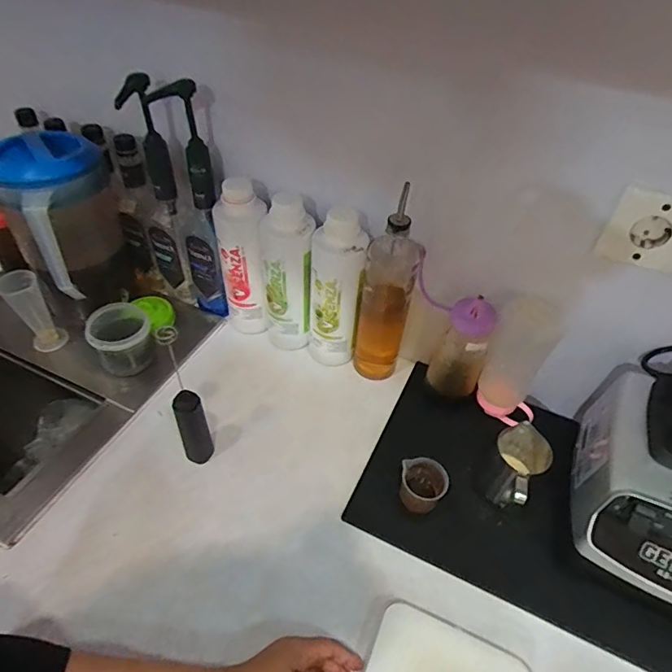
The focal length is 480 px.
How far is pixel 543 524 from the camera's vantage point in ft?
2.003

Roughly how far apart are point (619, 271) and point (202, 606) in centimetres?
60.4

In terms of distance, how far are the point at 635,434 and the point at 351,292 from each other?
38.4 centimetres

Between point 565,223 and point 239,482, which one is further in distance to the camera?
point 239,482

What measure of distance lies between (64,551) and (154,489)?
116 millimetres

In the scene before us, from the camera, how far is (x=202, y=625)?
1.712 feet

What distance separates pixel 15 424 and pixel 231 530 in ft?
2.322

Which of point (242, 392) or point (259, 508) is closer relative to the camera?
point (259, 508)

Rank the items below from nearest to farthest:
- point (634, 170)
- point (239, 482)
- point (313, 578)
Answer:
point (634, 170) < point (313, 578) < point (239, 482)

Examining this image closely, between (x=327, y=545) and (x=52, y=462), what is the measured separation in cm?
38.9

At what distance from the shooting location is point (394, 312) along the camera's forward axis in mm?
683

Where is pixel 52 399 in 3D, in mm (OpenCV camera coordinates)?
(-619, 139, 1041)

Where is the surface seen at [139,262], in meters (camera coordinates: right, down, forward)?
(-0.349, -0.131, 0.848)

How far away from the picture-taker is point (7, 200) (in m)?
0.640

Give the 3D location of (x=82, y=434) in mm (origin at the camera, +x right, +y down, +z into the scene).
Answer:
(-358, 140, 673)

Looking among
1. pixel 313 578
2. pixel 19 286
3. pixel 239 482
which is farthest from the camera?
pixel 19 286

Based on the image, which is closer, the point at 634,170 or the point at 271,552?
the point at 634,170

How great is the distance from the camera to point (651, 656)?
1.689 ft

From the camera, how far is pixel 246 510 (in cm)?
60.5

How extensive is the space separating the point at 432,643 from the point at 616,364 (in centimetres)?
42.2

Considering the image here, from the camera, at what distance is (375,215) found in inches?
27.10

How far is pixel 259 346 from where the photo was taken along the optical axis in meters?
0.792

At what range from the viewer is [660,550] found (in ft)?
1.599
